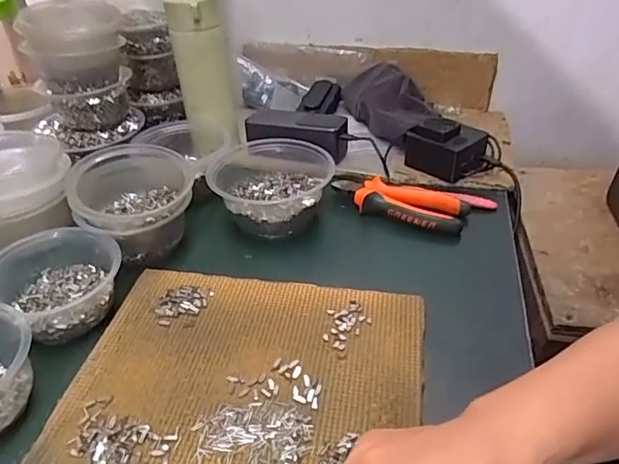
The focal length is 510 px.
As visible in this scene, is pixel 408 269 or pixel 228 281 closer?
pixel 228 281

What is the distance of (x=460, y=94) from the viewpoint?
2.717ft

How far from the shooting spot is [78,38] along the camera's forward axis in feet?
1.880

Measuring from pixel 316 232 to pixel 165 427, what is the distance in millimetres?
267

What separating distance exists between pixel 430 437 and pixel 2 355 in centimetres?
35.0

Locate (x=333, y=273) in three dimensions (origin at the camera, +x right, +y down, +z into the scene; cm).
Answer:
(2.7, 4.6, 56.5)

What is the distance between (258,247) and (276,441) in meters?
0.245

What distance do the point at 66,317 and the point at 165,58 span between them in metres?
0.395

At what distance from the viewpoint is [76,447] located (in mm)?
348

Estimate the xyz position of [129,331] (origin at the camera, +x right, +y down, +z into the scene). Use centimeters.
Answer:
(-15.5, 8.6, 43.7)

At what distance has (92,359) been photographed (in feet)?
1.359

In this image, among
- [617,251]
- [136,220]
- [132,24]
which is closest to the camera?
[136,220]

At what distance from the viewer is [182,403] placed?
377 millimetres

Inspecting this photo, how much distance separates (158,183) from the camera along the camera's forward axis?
0.549 meters

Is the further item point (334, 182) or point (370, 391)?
point (334, 182)

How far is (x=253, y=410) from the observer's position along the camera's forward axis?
1.210 ft

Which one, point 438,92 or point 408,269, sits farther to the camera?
point 438,92

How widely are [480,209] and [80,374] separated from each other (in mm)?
433

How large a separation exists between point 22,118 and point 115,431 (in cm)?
48.0

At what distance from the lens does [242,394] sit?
381 millimetres

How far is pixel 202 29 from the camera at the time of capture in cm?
59.9

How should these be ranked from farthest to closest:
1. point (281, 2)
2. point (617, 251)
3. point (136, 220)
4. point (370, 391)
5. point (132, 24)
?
point (281, 2) → point (132, 24) → point (617, 251) → point (136, 220) → point (370, 391)

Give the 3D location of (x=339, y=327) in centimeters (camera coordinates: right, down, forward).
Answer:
(2.5, 8.0, 42.8)
